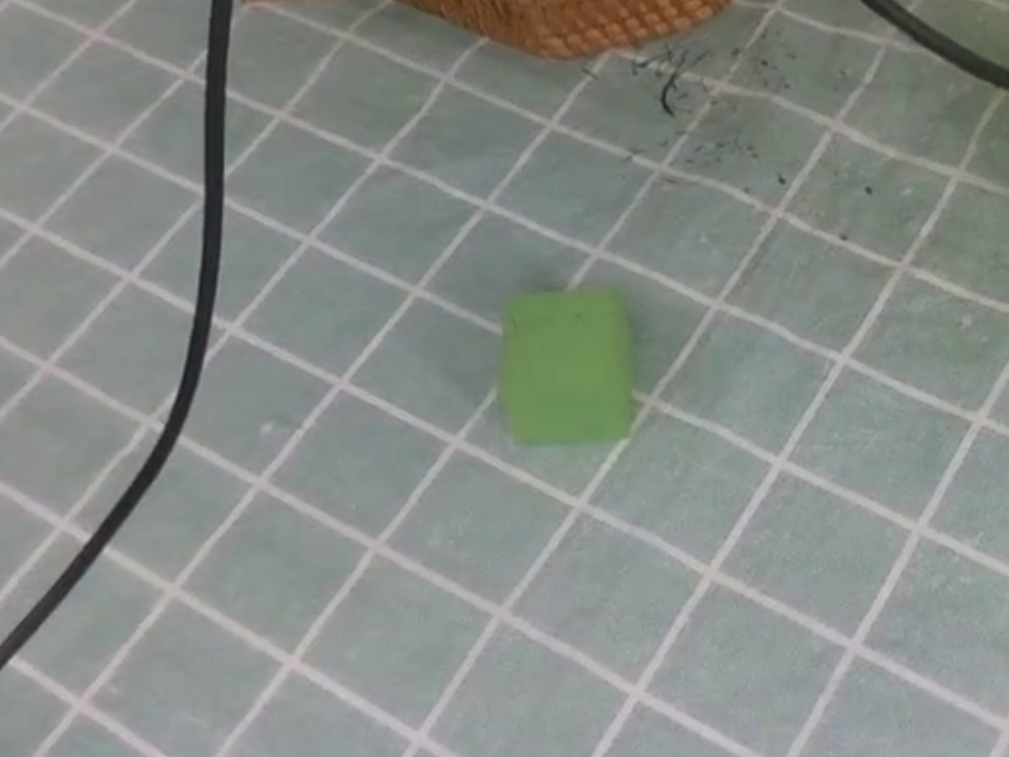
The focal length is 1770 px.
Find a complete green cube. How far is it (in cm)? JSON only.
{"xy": [565, 363], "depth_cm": 53.5}
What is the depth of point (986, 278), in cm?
57.4
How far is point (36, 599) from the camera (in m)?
0.541
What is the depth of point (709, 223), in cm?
60.2
